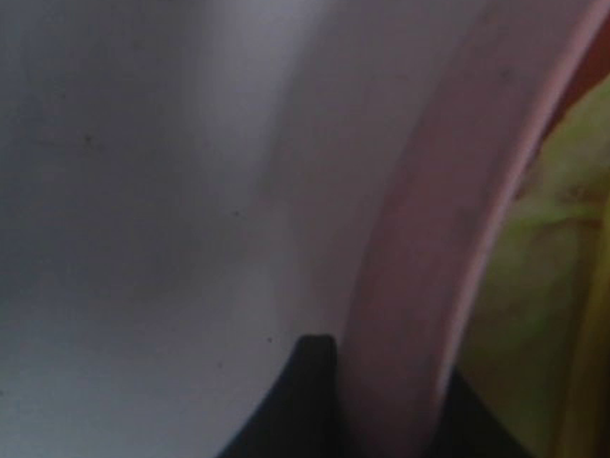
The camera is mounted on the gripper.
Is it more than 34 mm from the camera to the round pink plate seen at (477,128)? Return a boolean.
True

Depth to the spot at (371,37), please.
About 169 mm

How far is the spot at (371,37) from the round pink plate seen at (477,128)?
About 98 mm

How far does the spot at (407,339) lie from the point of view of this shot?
About 80 mm

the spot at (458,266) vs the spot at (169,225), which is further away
The spot at (169,225)

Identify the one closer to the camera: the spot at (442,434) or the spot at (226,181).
The spot at (442,434)

